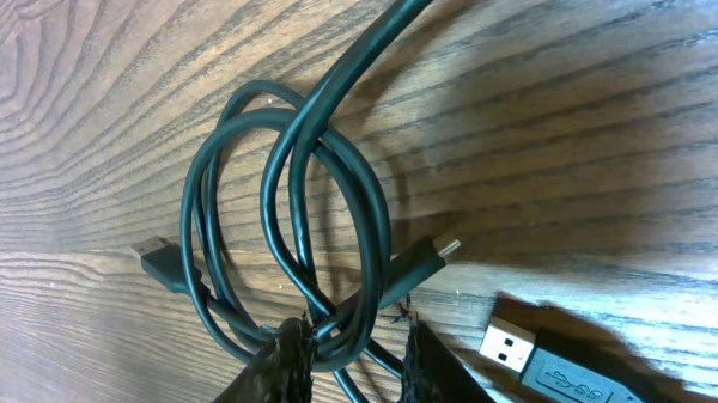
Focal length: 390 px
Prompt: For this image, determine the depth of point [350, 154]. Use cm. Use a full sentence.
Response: The camera sees point [350, 154] at a depth of 9.6 centimeters.

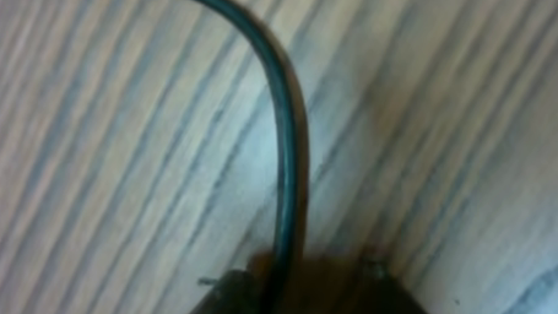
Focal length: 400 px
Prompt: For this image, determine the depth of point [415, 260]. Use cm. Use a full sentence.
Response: The camera sees point [415, 260] at a depth of 9.4 centimeters.

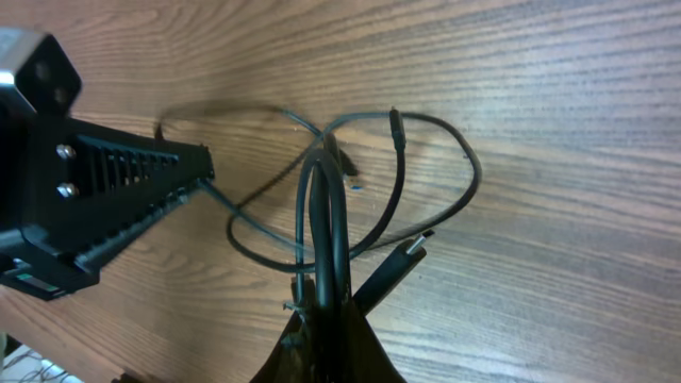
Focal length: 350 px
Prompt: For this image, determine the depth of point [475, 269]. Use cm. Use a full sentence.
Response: The camera sees point [475, 269] at a depth of 27.0 centimeters.

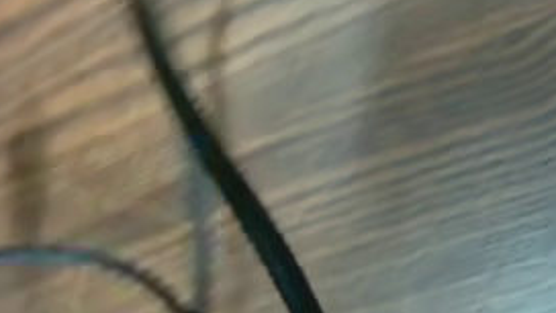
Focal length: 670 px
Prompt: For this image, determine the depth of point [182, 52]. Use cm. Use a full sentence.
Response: The camera sees point [182, 52] at a depth of 19.1 centimeters.

